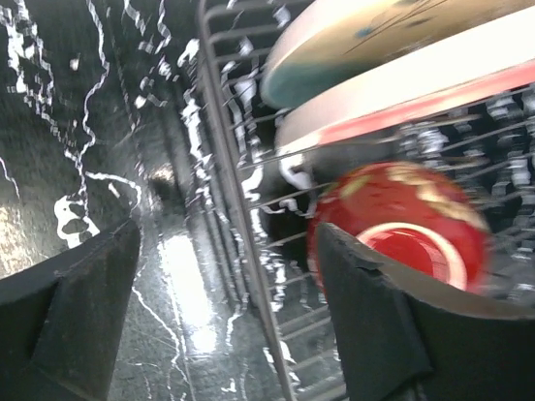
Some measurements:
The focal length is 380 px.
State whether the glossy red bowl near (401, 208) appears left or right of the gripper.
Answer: right
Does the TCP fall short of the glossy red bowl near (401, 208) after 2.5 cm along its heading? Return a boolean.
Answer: true
